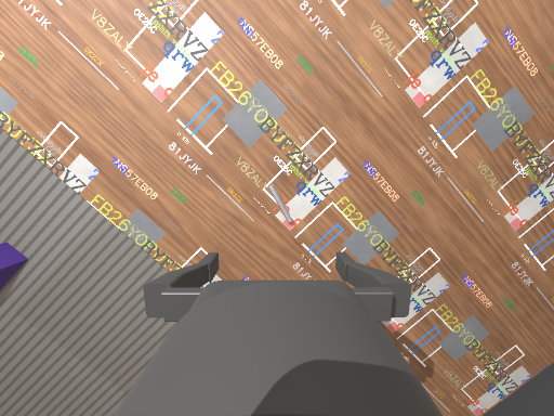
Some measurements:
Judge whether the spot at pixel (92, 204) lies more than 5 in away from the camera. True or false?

true

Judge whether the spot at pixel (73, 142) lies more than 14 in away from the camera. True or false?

false

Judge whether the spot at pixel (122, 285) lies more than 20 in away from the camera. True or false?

true

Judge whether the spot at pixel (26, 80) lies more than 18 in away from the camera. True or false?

false

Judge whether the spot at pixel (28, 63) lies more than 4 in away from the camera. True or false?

true

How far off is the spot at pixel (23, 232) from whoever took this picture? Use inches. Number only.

43.0

